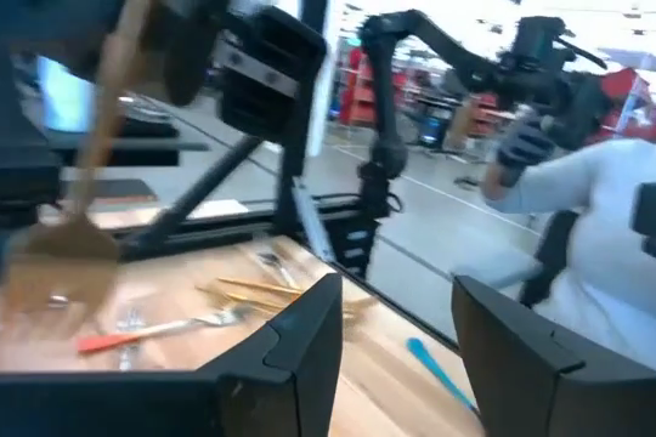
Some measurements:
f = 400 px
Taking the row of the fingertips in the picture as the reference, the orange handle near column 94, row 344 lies below it.
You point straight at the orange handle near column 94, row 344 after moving 27.0 centimetres left and 18.3 centimetres down.
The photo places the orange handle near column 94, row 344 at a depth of 37.5 centimetres.
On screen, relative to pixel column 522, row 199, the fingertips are lower.
